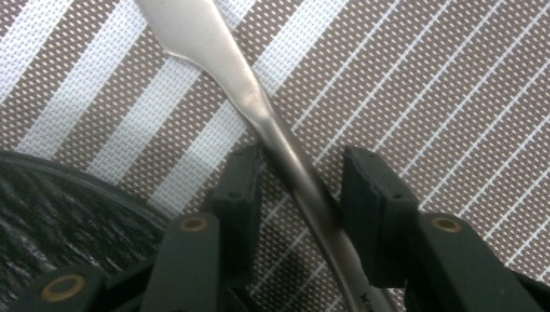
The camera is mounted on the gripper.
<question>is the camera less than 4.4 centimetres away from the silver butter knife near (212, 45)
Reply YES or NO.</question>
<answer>NO</answer>
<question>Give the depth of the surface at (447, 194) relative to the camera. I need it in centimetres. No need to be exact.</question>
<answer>approximately 12 centimetres</answer>
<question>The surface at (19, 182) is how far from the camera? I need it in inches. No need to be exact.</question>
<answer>approximately 4 inches</answer>
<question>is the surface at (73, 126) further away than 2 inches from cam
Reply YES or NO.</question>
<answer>YES</answer>
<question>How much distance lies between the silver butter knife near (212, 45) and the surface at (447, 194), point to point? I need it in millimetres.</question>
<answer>approximately 99 millimetres</answer>
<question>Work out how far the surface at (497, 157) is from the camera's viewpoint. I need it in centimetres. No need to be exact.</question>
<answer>approximately 12 centimetres</answer>
